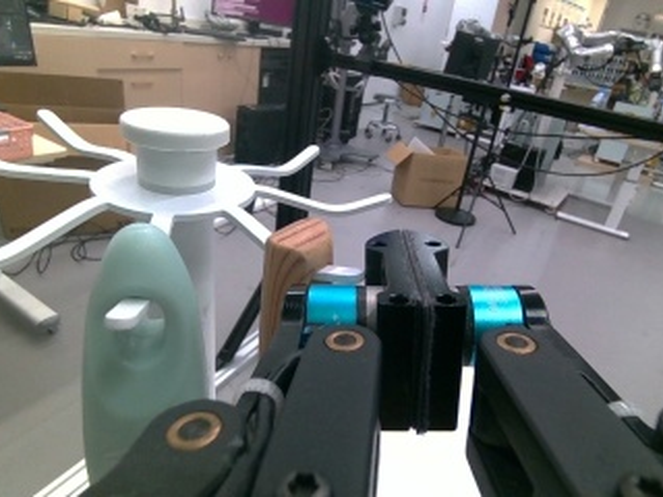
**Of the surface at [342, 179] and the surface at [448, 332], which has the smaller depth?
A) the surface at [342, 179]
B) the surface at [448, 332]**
B) the surface at [448, 332]

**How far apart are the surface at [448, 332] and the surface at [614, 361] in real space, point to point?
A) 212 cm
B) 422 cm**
A) 212 cm

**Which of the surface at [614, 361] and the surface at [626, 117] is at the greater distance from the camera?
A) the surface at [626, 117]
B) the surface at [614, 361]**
B) the surface at [614, 361]

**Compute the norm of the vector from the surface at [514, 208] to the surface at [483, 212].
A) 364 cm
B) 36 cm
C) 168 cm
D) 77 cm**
B) 36 cm

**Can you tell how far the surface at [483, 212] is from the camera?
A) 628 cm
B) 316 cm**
B) 316 cm

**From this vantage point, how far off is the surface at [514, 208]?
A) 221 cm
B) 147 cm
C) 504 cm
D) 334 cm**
D) 334 cm

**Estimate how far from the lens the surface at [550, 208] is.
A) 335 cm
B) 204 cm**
A) 335 cm

